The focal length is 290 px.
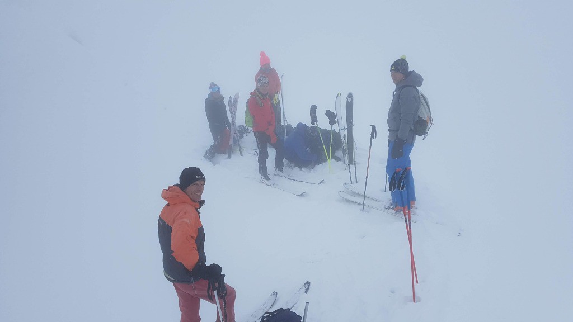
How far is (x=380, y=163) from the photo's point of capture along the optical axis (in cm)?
651

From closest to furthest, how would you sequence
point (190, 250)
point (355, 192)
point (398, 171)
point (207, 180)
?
point (190, 250) → point (398, 171) → point (355, 192) → point (207, 180)

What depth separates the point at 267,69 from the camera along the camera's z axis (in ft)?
22.9

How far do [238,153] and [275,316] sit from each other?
5.32 metres

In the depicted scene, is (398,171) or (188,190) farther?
(398,171)

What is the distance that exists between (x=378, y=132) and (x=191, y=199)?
618 inches

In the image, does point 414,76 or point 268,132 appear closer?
point 414,76

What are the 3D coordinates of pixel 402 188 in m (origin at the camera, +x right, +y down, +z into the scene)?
(1.37, 0.32, 3.40)

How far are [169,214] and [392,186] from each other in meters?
2.52

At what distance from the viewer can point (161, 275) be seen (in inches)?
161

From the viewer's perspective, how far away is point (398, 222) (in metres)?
4.12

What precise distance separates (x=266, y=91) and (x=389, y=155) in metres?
2.63

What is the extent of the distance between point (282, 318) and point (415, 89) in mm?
3095

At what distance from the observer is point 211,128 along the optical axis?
23.3 ft

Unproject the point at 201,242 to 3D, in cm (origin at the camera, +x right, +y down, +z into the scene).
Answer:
(-73, 70, 247)

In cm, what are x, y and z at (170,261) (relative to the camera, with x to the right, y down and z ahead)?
(-96, 84, 238)

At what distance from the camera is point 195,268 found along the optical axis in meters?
2.23

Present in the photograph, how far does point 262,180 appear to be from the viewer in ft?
19.9

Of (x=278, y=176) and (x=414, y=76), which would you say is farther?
(x=278, y=176)

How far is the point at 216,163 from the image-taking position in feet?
23.1

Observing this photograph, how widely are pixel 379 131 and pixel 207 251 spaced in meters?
14.5

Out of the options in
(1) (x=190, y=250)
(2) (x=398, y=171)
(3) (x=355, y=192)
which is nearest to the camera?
(1) (x=190, y=250)

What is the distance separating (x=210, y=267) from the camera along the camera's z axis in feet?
7.47
